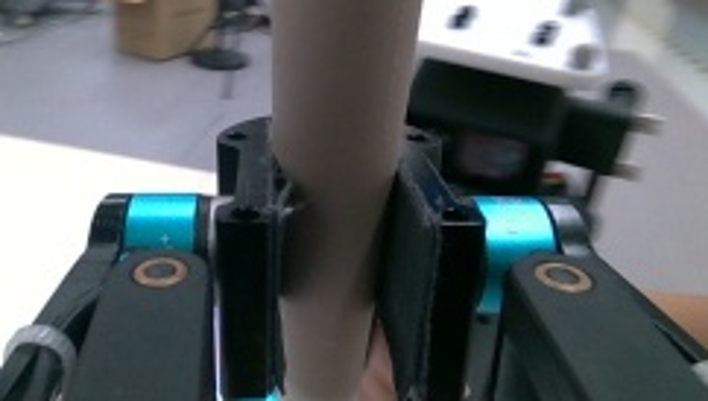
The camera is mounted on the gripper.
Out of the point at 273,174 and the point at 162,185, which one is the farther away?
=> The farther one is the point at 162,185.
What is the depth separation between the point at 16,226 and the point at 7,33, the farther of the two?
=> My estimate is 236.8 cm.
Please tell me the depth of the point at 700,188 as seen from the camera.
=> Looks like 235.8 cm.
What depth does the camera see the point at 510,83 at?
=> Its depth is about 16.9 cm.
